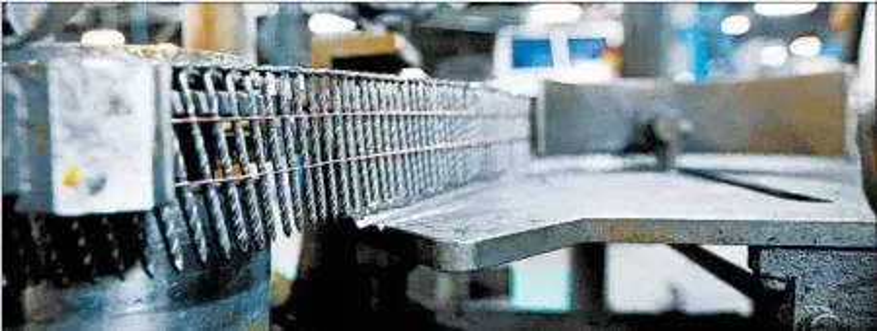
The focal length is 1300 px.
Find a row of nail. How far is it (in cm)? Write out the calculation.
Location: (324, 148)
Opposite edges: (176, 168), (527, 121)
Apparent size = √((527 - 176)² + (168 - 121)²) = 354 px
Real size ≈ 13.6 cm
Depth = focal length × real size / apparent size = 1300 × 13.6 / 354 = 49.9 cm
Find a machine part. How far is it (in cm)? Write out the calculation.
Location: (704, 115)
Opposite edges: (540, 115), (844, 115)
Apparent size = 844 - 540 = 304 px
Real size ≈ 19.9 cm
Depth = focal length × real size / apparent size = 1300 × 19.9 / 304 = 85.1 cm
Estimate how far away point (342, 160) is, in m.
0.513
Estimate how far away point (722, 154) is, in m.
0.859
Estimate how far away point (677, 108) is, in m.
0.853
